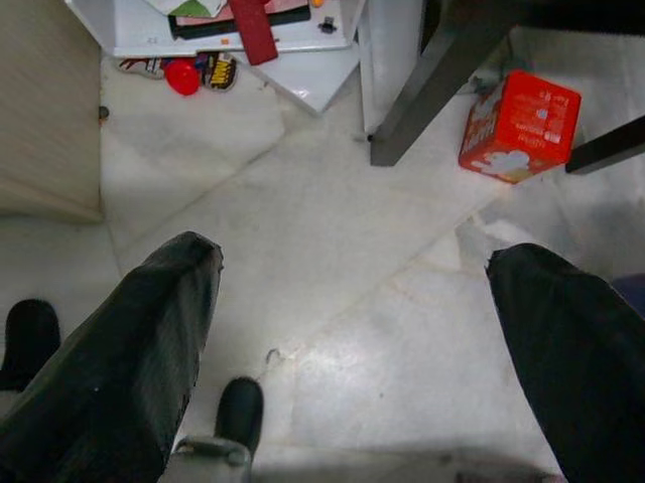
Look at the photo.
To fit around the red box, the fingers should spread 16.2cm.
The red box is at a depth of 58.8cm.
